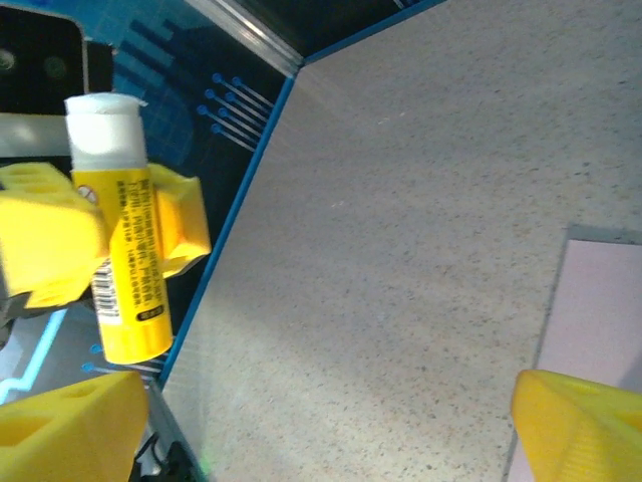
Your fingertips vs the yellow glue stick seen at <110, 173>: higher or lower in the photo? lower
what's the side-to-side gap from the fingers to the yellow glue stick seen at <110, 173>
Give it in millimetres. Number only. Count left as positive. 72
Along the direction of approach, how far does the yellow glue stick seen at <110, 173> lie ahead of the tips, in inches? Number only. 2.3
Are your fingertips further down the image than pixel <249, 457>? no
